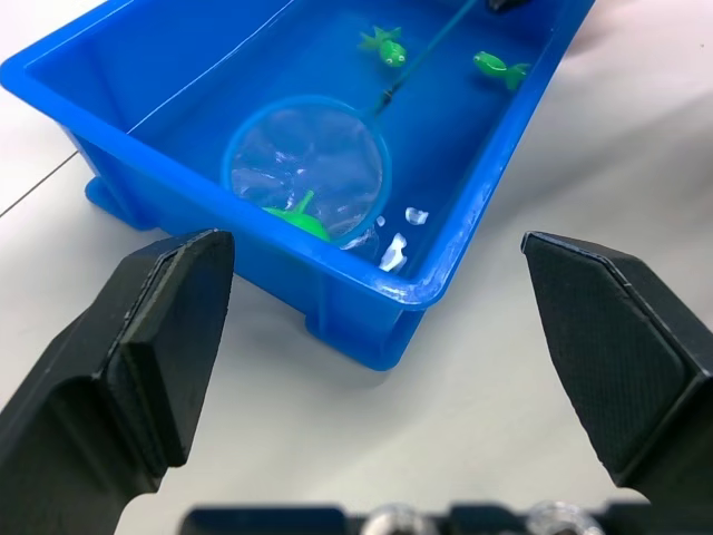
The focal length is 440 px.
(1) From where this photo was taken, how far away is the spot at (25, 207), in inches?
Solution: 9.4in
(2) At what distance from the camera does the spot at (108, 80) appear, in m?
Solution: 0.202m
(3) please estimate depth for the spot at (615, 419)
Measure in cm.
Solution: 6.9cm
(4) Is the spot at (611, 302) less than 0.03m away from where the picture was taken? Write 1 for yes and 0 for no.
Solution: 0
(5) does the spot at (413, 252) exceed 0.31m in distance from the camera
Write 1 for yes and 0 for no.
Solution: 0
